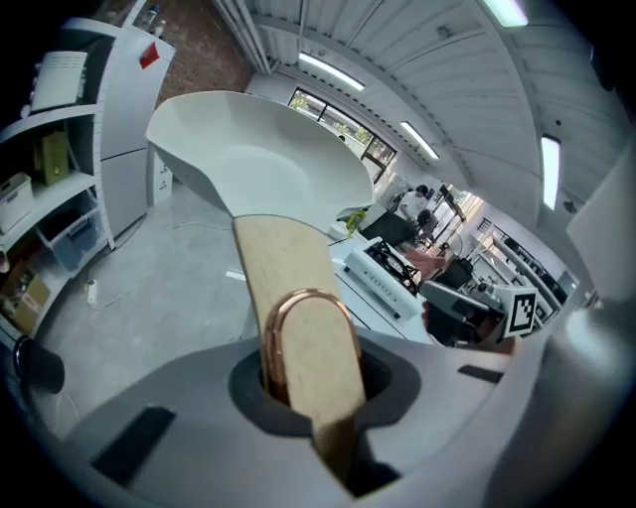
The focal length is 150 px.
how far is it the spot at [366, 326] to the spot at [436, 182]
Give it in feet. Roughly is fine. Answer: 20ft
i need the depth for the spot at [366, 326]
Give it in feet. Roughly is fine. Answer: 1ft
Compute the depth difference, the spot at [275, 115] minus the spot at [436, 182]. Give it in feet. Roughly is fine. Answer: -13ft
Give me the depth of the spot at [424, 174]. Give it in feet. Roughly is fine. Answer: 13ft
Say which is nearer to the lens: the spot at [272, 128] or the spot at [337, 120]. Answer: the spot at [272, 128]
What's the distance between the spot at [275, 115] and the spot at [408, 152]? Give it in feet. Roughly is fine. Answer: 17ft
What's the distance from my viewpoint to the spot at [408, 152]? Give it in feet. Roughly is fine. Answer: 12ft
